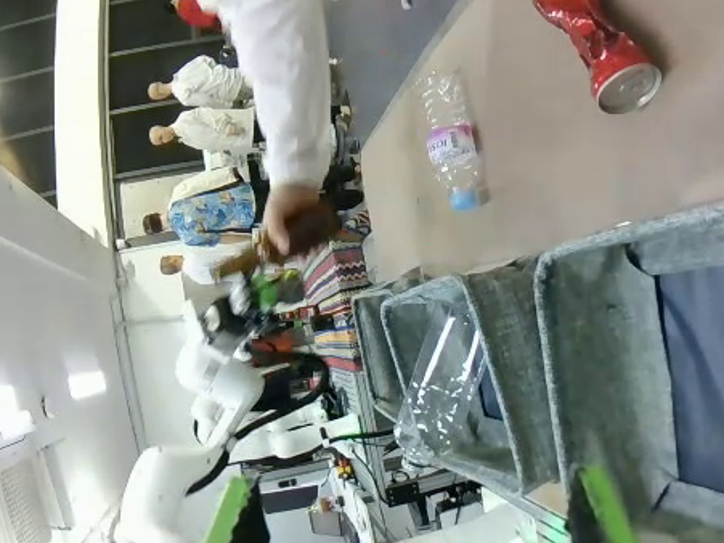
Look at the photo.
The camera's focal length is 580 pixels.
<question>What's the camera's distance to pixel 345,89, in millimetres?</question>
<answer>4483 mm.</answer>
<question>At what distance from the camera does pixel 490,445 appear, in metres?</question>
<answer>0.699 m.</answer>
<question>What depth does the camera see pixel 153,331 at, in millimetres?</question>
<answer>6297 mm.</answer>
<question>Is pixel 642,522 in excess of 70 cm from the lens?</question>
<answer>No.</answer>
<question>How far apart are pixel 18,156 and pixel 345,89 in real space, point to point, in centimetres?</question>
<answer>368.3 cm.</answer>
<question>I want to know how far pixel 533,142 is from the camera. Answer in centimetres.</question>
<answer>54.2 cm.</answer>
